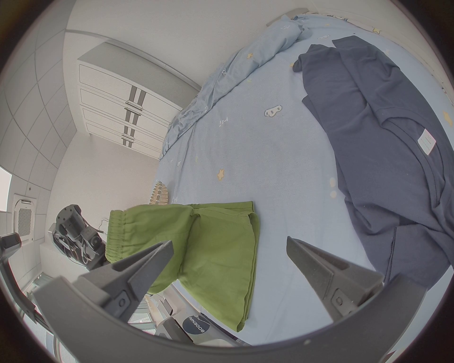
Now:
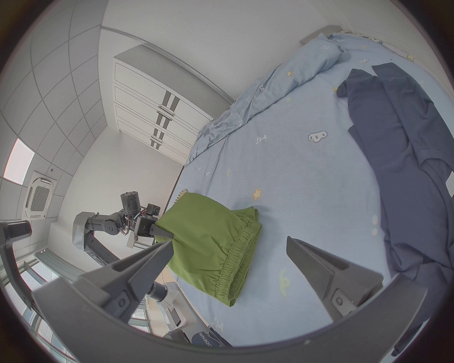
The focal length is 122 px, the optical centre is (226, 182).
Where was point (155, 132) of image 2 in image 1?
[126, 130]
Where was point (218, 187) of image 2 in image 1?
[188, 175]
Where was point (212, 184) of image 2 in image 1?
[183, 173]
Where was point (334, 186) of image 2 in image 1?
[288, 155]
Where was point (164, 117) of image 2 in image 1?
[132, 113]
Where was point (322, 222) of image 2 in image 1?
[279, 191]
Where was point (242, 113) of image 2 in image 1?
[207, 98]
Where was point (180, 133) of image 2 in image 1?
[151, 127]
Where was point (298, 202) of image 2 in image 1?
[256, 175]
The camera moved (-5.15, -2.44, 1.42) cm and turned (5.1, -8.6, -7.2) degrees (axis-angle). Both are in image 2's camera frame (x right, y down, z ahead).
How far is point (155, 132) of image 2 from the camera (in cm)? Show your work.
In image 1: (126, 130)
Lens distortion: too large to triangulate
Estimated depth ~ 182.7 cm
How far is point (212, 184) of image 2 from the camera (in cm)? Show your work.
In image 1: (183, 173)
Lens distortion: small
With the camera's turn undone = (183, 173) rotated by (-5.1, 8.6, 7.2) degrees = (204, 180)
Parallax in x = 204 - 212 = -8 px, too small to triangulate
Estimated depth ~ 61.6 cm
